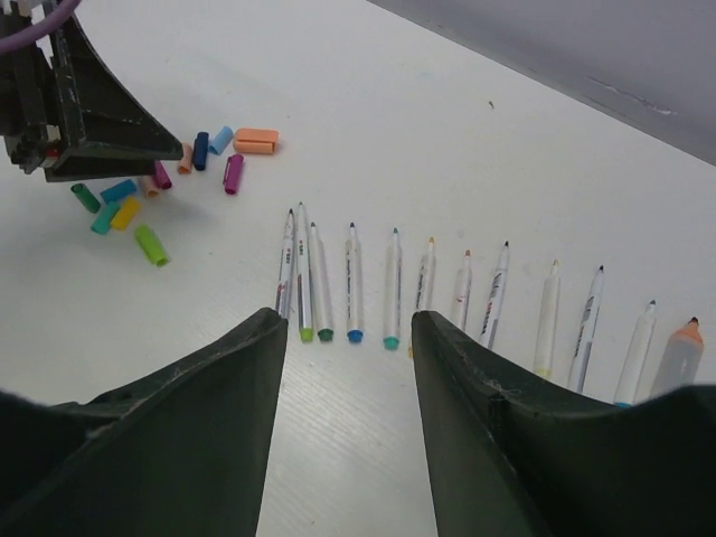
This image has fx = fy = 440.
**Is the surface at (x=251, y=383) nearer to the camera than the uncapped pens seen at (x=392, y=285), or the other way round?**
surface at (x=251, y=383)

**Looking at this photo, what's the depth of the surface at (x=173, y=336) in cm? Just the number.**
34.8

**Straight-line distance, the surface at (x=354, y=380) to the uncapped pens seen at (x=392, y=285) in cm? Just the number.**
8.6

